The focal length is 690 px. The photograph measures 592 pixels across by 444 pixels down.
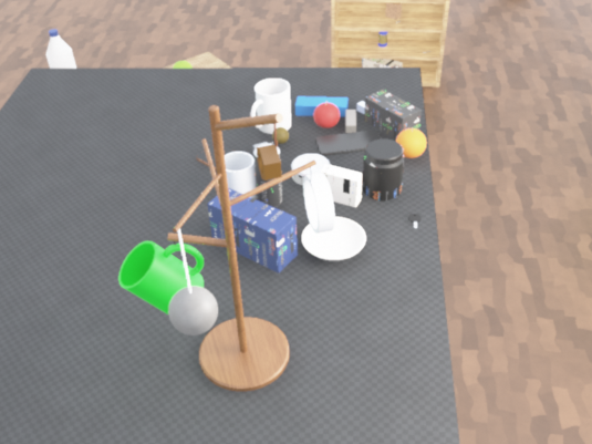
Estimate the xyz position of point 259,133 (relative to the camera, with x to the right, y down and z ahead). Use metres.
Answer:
(-0.089, -0.216, 1.690)

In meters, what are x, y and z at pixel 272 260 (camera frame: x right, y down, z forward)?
(-0.044, 0.073, 1.305)

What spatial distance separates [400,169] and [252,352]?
51.5 centimetres

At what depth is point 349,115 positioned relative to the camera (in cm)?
169.4

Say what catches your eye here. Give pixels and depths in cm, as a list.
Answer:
- jar (383,169): 141.6 cm
- ball (193,310): 89.1 cm
- phone (345,142): 163.3 cm

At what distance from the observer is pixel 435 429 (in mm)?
1052

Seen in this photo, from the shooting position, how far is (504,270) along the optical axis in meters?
2.41

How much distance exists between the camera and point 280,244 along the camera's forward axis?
127.9cm

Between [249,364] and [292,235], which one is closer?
[249,364]

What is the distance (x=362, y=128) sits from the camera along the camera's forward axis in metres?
1.69

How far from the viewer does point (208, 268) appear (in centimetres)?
133.3

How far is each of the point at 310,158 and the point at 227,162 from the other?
0.635 ft

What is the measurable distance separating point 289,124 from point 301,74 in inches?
10.51

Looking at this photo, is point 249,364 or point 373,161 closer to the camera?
point 249,364

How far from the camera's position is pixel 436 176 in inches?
111.24

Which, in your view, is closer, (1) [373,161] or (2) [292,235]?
(2) [292,235]

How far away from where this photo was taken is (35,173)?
1.59m

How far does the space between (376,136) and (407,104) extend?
10.2 cm
